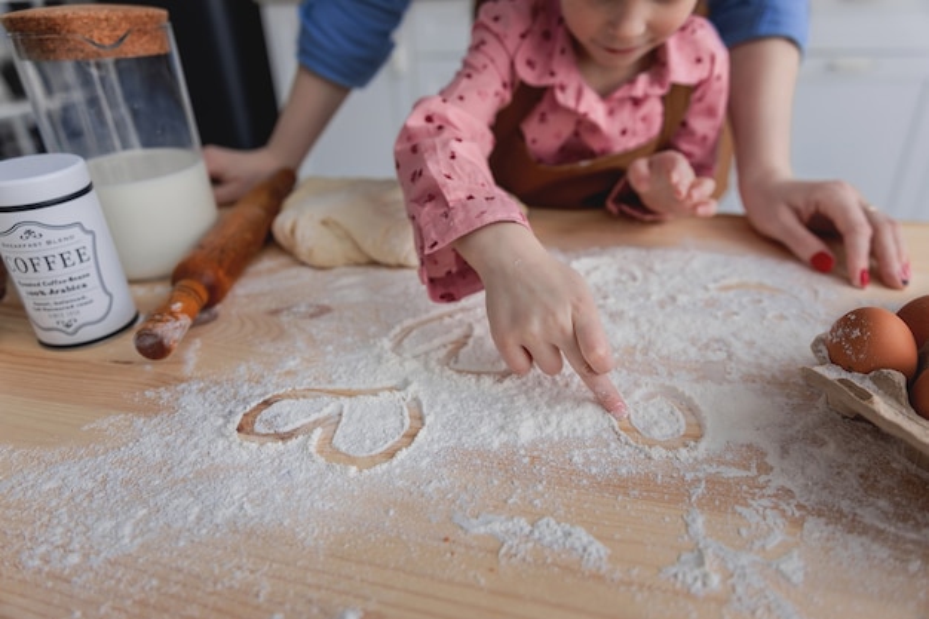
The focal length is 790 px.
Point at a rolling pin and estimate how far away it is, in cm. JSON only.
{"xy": [214, 264], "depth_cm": 69.2}
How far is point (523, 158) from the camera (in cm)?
87.5
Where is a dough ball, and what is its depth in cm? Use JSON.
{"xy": [346, 223], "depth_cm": 76.0}
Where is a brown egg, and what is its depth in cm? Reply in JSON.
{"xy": [871, 342], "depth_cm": 51.1}
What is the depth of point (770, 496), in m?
0.47
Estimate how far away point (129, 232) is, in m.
0.71
